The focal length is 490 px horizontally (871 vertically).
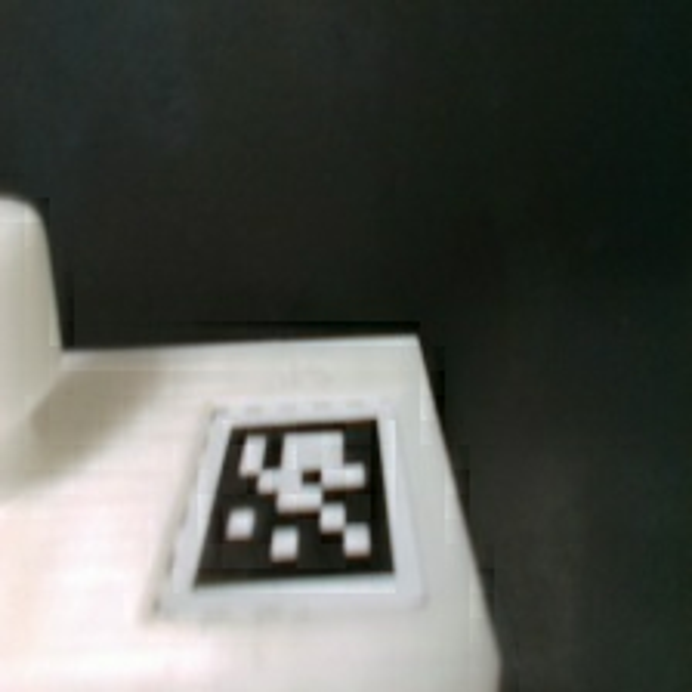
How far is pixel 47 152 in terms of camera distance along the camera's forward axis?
88 mm

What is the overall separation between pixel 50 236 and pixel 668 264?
0.116m

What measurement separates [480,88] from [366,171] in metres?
0.022

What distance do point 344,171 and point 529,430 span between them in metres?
0.047

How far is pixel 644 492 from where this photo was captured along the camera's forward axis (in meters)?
0.101

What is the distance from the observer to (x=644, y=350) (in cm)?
9.6

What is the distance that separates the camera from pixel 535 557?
10.3 centimetres

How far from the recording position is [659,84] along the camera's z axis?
8.8 cm

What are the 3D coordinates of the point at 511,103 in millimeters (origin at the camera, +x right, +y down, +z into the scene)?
(29, -24, 88)

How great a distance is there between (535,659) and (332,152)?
7.5 centimetres

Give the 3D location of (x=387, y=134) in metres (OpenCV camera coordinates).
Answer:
(0.007, -0.021, 0.088)

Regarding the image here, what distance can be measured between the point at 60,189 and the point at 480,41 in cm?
7.7

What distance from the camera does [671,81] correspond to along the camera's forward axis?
0.088 meters

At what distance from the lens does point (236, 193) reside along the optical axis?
89 millimetres

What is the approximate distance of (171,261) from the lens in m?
0.091

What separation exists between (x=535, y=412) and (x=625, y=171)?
0.098 feet

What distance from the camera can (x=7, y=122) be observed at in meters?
0.087

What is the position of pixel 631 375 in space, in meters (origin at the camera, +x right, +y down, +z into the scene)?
(0.055, 0.004, 0.097)
